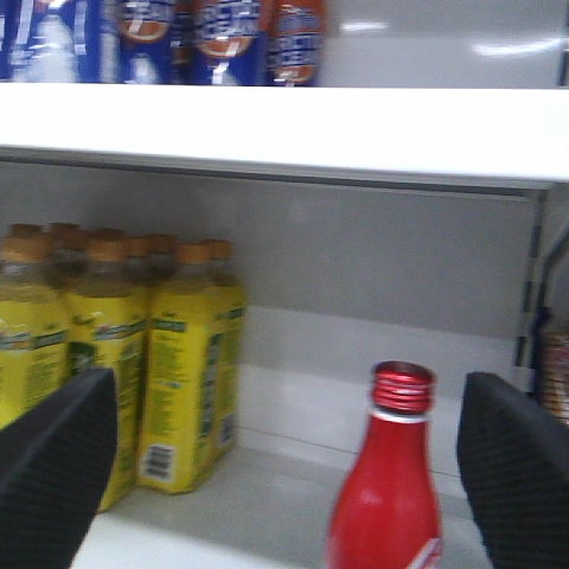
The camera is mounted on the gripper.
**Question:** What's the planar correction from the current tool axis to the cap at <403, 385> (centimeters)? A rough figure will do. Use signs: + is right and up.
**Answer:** [+5, -7]

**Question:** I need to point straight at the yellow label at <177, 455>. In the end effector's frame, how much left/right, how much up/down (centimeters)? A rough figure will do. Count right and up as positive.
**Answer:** [-10, -26]

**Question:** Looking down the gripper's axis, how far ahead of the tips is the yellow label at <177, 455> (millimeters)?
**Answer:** 305

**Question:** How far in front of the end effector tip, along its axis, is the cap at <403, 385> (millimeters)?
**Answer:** 123

